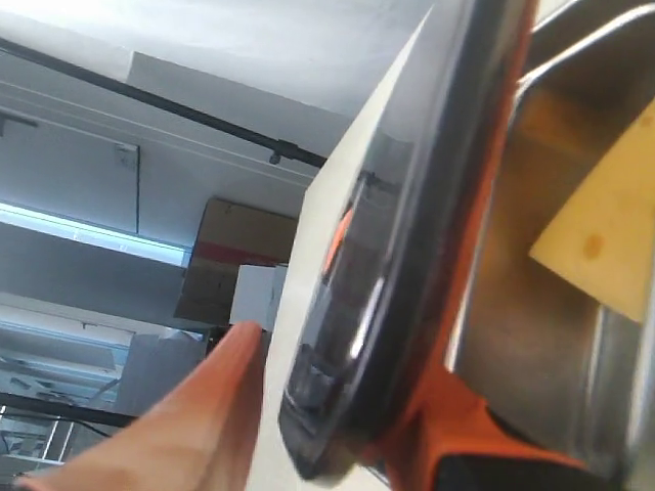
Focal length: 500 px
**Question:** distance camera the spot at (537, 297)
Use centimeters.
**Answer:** The spot at (537, 297) sits about 18 centimeters away.

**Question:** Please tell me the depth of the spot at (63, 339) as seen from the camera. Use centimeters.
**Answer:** It's roughly 422 centimeters from the lens.

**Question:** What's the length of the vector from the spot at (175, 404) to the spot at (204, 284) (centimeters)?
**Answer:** Somewhere around 184 centimeters.

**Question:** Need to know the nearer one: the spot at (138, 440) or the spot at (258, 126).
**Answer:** The closer one is the spot at (138, 440).

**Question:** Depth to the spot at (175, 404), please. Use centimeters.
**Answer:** Around 8 centimeters.

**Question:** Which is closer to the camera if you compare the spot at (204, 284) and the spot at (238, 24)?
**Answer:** I'd say the spot at (238, 24).

